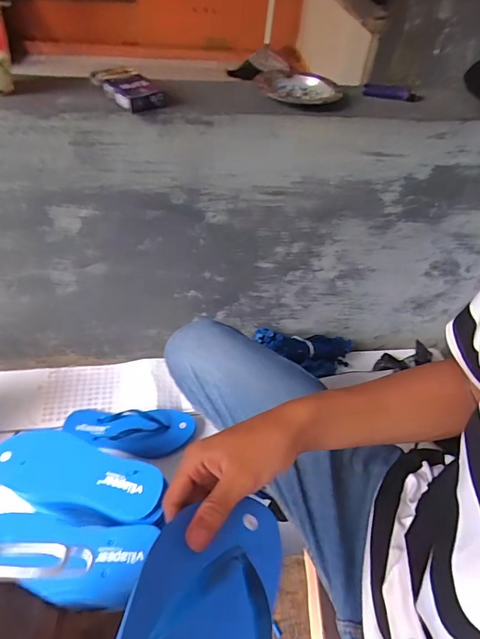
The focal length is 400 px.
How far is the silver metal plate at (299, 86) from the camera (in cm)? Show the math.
Edges: (258, 87), (342, 92)
Real size ≈ 11.8 cm
Size in the image = sqrt((342 - 258)^2 + (92 - 87)^2) = 84 px
Depth = focal length * real size / size in the image = 400 * 11.8 / 84 = 56.2 cm
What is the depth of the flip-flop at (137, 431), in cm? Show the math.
Edges: (62, 428), (197, 428)
Real size ≈ 25.3 cm
Size in the image = 197 - 62 = 135 px
Depth = focal length * real size / size in the image = 400 * 25.3 / 135 = 75.0 cm
